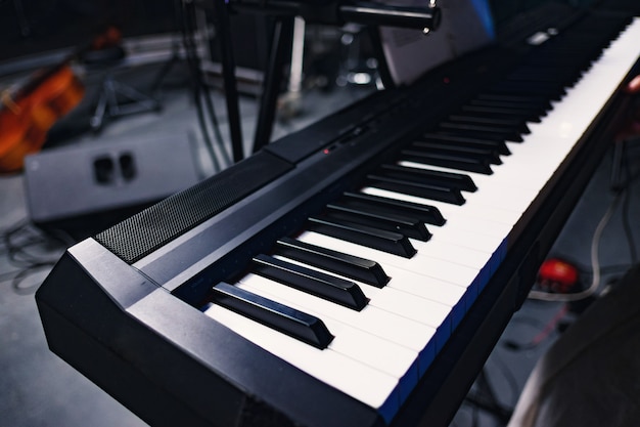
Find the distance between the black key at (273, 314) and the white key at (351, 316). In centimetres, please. Looks like 4.9 cm.
